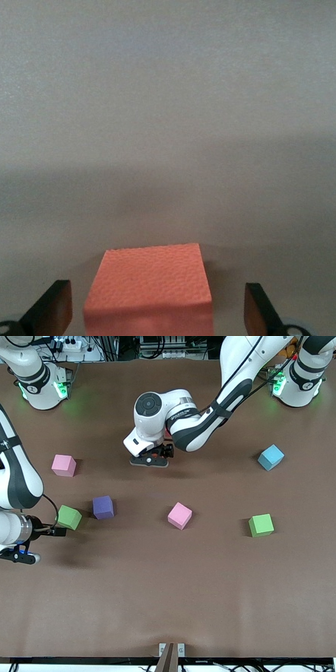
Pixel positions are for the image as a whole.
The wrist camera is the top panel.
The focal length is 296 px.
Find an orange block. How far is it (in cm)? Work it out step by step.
Pixel: (148, 304)
Endpoints: (84, 312), (211, 303)
Apparent size = √((211 - 84)² + (312 - 303)²) = 127 px
Real size ≈ 5.6 cm
Depth = focal length × real size / apparent size = 296 × 5.6 / 127 = 13.1 cm
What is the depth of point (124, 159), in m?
0.172
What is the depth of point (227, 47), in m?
0.160
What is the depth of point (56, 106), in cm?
16.3
